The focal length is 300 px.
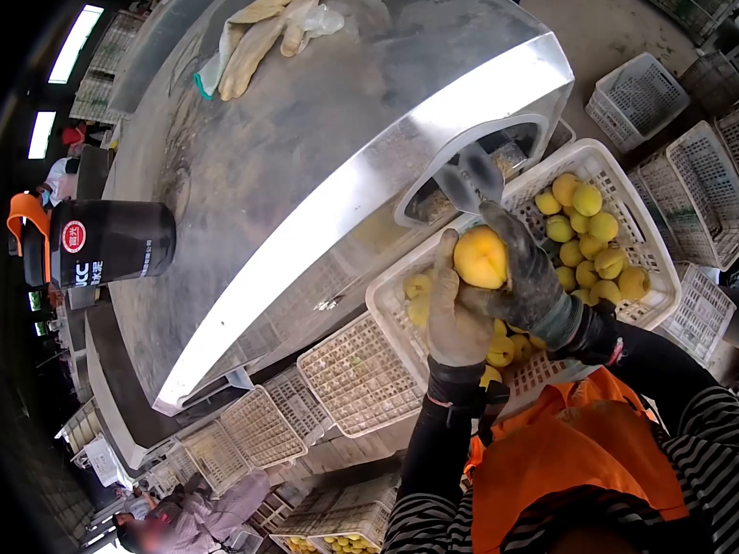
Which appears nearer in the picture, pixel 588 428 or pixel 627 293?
pixel 588 428

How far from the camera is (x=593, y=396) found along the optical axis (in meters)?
0.364

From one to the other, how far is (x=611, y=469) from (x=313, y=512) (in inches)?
79.96

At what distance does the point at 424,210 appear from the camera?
421mm

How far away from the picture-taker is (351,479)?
1600 mm

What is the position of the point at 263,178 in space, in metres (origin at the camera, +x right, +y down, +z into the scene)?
(-0.103, -0.091, 0.257)

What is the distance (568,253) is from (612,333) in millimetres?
415

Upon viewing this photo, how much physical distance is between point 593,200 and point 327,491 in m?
2.213

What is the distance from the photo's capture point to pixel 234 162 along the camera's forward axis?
0.276 meters

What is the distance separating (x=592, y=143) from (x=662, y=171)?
2.620 ft

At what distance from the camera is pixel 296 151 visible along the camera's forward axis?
0.785 ft

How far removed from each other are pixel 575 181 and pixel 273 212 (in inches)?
23.42

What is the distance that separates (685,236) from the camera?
2.287ft

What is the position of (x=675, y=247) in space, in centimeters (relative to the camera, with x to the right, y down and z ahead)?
(137.2, -16.3, 79.9)

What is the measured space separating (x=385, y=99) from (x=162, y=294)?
38.8 centimetres

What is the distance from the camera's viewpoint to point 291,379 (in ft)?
3.996

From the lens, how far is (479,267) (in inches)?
11.00

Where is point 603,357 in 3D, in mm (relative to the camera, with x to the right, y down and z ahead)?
(255, 89, 243)

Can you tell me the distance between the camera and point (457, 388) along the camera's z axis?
1.029 feet
